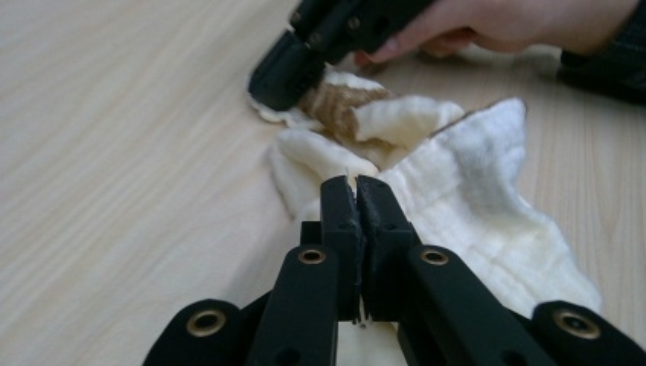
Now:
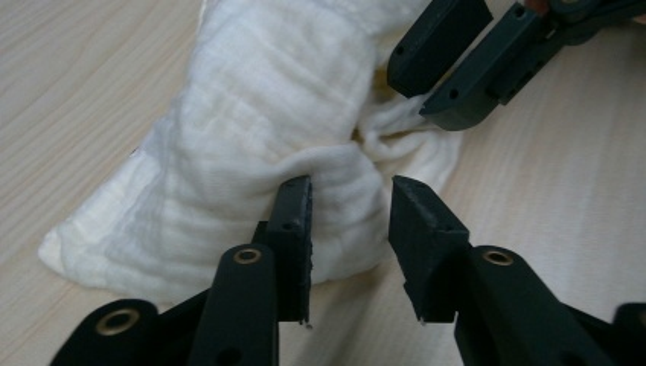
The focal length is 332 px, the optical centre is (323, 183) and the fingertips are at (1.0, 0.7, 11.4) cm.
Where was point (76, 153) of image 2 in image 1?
[84, 207]
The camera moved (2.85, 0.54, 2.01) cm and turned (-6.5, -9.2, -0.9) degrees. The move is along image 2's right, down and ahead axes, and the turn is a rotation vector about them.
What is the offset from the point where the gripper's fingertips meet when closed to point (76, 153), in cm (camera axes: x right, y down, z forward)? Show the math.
Match in image 1: (84, 207)
Lens distortion: small
Without the rotation = (84, 207) rotated by (6.5, 9.2, 0.9) degrees = (157, 166)
Shift in x = 157 - 76 = 81 px
Pixels from centre = 157 - 323 = -166 px
Depth = (focal length * move right - pixels from centre * move ahead) / shift = (332 * 2.85 - (-166) * 2.01) / 81 = (946.2 - (-333.66)) / 81 = 1279.86 / 81 = 15.8 cm
Right of the camera: about -11.9 cm
Down from the camera: about -1.5 cm
From the fingertips = (right, down, depth) - fingertips = (-11.9, -1.5, 15.8) - (1.0, 0.7, 11.4) = (-12.9, -2.2, 4.4) cm
Would closing now pinch that exact spot? no
